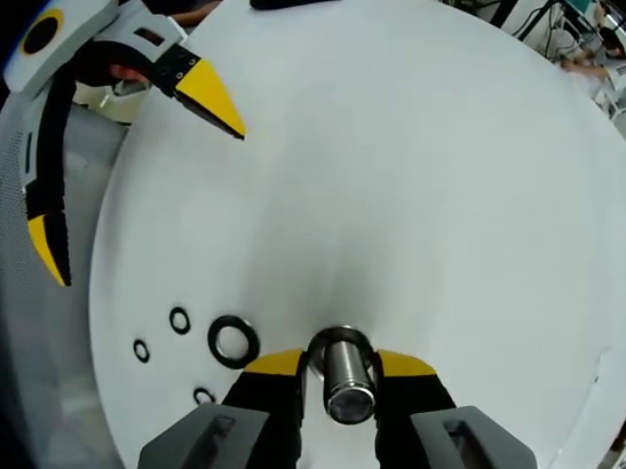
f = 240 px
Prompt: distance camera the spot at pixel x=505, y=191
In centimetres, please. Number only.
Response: 14.3

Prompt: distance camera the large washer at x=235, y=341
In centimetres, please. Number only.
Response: 13.8

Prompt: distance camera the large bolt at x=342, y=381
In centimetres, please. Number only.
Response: 7.6

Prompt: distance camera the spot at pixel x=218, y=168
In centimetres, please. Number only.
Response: 15.7

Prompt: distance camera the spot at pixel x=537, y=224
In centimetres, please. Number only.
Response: 13.7

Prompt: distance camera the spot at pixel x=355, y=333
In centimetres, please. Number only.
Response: 12.4

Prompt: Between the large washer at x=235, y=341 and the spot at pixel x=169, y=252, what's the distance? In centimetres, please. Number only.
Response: 7.6

